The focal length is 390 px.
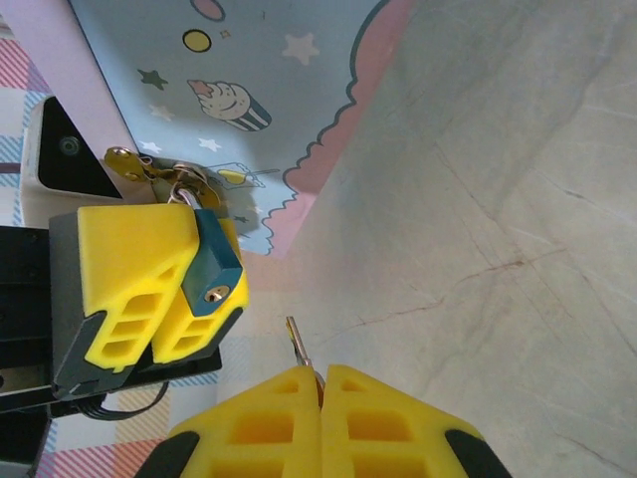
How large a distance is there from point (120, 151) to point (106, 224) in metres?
0.022

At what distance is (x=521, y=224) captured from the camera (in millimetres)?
110

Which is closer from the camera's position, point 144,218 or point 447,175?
point 144,218

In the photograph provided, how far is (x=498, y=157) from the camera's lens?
0.119m

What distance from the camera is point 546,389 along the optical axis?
10.0cm

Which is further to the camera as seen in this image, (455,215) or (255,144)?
(455,215)

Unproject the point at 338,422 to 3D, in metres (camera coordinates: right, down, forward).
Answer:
(0.004, 0.031, 0.066)

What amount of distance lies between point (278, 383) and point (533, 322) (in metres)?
0.072

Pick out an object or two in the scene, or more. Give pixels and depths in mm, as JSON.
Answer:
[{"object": "tabletop", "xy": [498, 249], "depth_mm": 117}, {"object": "tin", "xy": [249, 90], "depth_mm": 86}]

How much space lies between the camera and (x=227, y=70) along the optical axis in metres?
0.081

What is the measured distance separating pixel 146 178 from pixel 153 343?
6.1cm

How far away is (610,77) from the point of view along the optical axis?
0.293 ft

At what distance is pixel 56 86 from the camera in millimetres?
88

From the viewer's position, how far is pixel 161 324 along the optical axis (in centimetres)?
13.9

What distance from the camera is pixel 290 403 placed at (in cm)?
7.3

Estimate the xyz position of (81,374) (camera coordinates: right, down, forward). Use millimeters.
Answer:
(-78, 45, 131)

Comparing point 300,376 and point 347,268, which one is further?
point 347,268

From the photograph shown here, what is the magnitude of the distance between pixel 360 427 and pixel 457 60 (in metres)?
0.126
